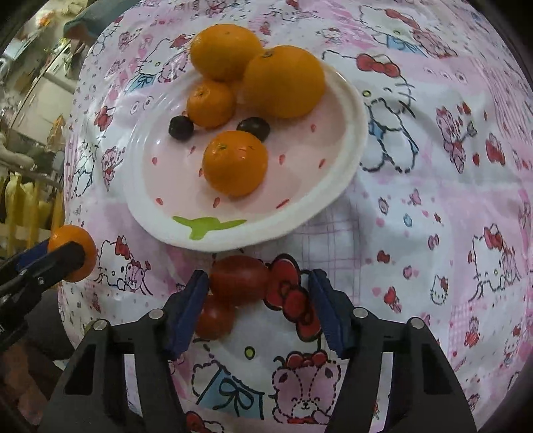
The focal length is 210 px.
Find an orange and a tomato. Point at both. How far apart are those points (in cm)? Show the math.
Orange: pixel (236, 158), depth ~ 11.5 cm
Tomato: pixel (237, 278), depth ~ 11.7 cm
Difference in the image plane ~ 7.0 cm
Depth difference = 11.7 - 11.5 = 0.2 cm
Straight-line distance = sqrt(difference in the image plane**2 + depth difference**2) = sqrt(7.0**2 + 0.2**2) = 7.0 cm
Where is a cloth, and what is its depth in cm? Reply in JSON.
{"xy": [428, 233], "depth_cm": 9.4}
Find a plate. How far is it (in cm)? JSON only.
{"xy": [315, 152], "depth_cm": 13.3}
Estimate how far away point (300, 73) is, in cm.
10.6
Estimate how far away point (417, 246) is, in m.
0.095
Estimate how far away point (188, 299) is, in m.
0.087
